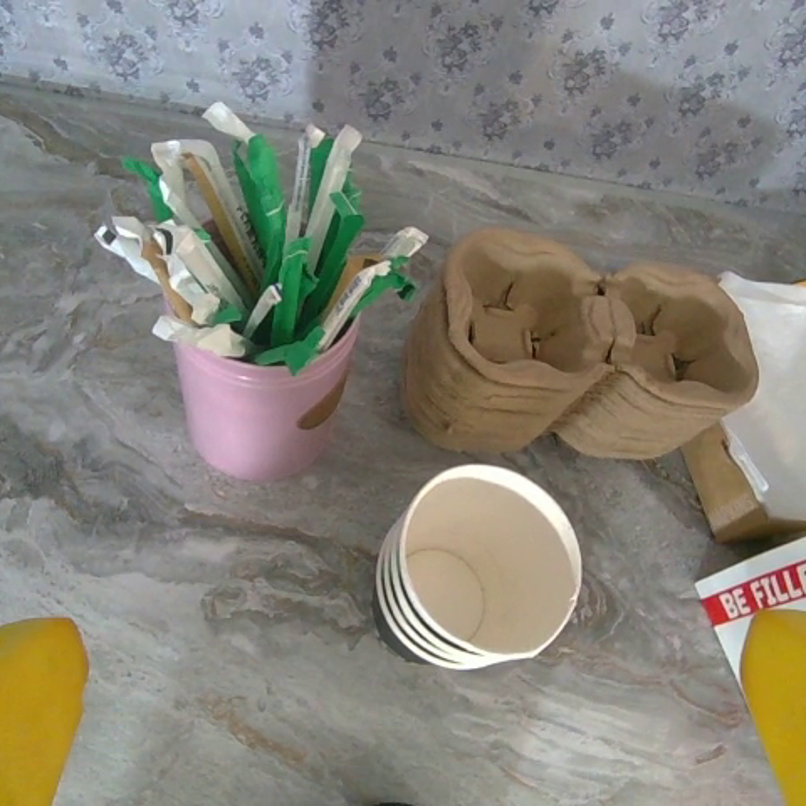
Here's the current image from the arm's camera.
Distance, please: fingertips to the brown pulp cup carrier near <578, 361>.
33.3 cm
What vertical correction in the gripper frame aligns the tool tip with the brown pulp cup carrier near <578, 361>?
down by 7.9 cm
